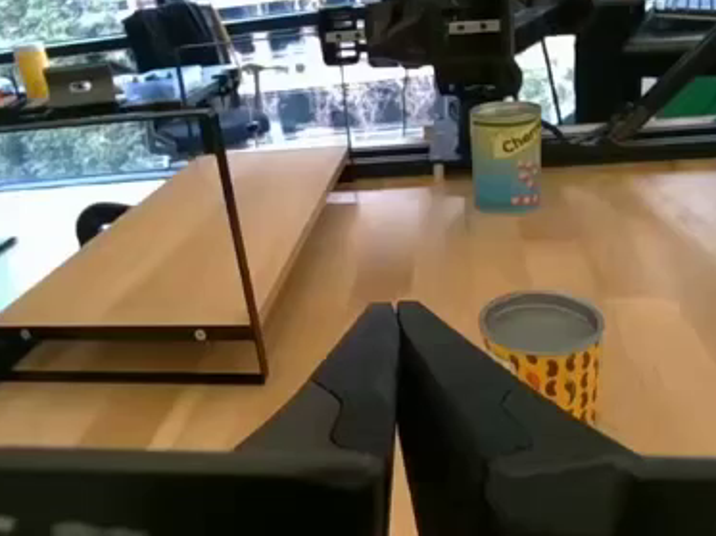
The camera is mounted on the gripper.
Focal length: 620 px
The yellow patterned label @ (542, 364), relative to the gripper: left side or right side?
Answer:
right
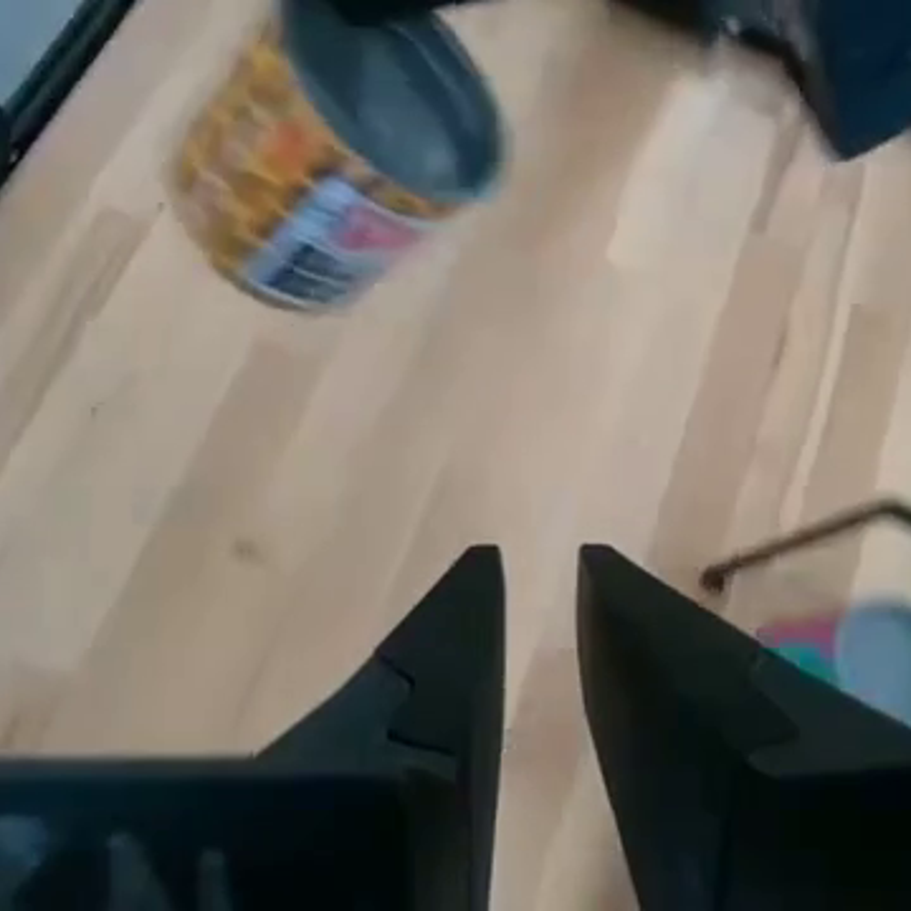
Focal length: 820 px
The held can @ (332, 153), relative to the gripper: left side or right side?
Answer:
left
